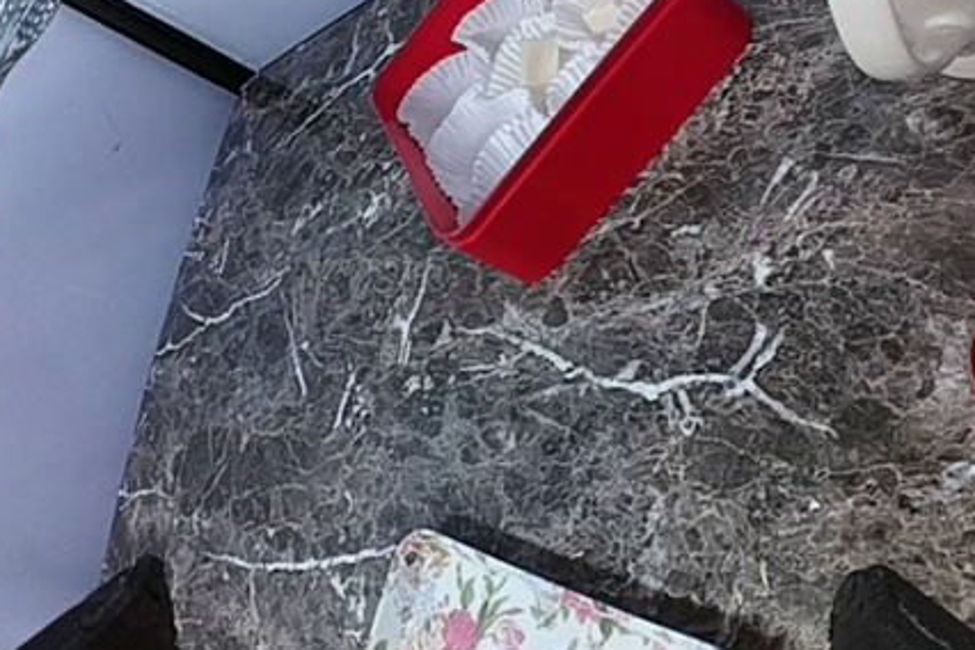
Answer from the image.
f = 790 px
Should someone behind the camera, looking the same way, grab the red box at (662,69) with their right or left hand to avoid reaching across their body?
right
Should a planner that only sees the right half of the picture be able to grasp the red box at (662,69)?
yes
